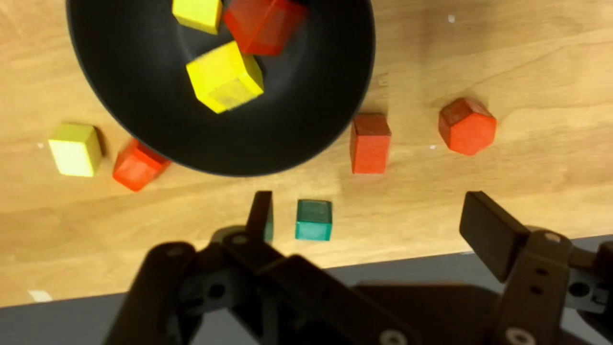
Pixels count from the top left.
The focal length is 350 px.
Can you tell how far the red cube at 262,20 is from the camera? The red cube at 262,20 is at a depth of 21.4 cm.
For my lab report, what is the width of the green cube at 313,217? The span of the green cube at 313,217 from edge to edge is 3.3 cm.
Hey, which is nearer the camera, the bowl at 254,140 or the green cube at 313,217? Of the green cube at 313,217 and the bowl at 254,140, the one nearer the lens is the bowl.
